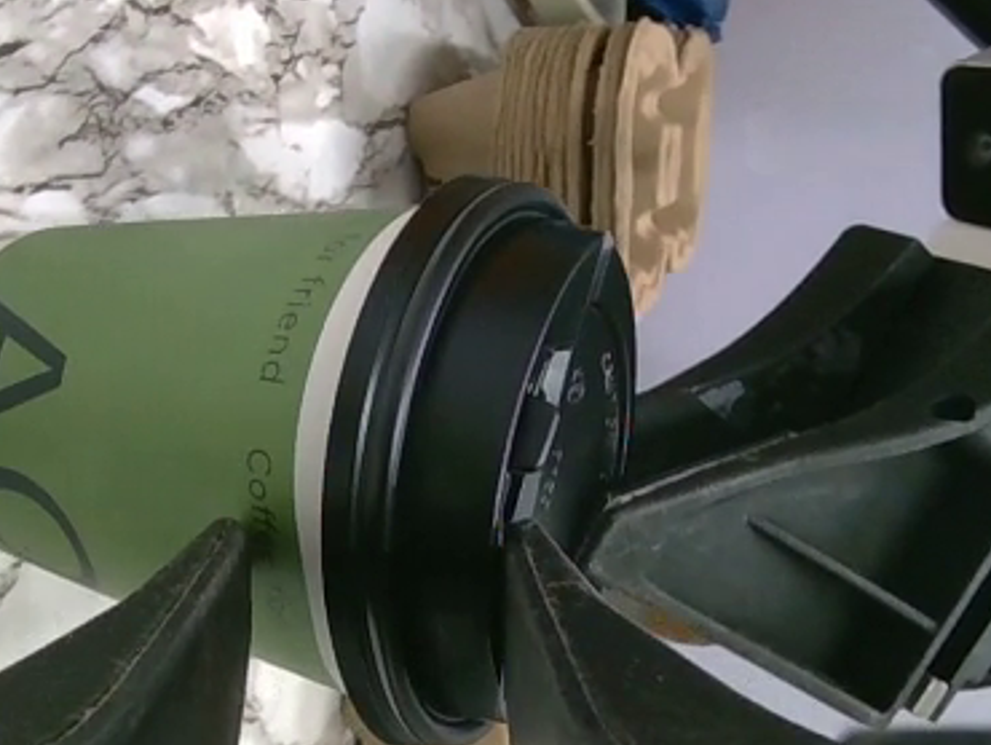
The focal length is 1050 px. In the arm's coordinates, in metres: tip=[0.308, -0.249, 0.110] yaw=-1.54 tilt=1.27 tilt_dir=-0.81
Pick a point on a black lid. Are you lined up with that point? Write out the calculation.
Black lid: at (491, 368)
Where the gripper would land if lowered vertically: (98, 512)
Offset right in the image ≈ -0.001 m
Offset up in the image ≈ 0.027 m
Image right, in the arm's axes = (cos(yaw), sin(yaw)) = (cos(-1.54), sin(-1.54)) = (0.031, -1.000)
Image up, in the arm's axes = (-sin(yaw), cos(yaw)) = (1.000, 0.031)
Move = offset right · image right + offset up · image up = -0.001 · (0.031, -1.000) + 0.027 · (1.000, 0.031) = (0.027, 0.002) m
Goal = tip + move = (0.308, -0.249) + (0.027, 0.002) = (0.335, -0.247) m
Length of the move = √(0.027² + 0.002²) = 0.027 m
Lined up (within 0.02 m)? 0.027 ≥ 0.02, so no
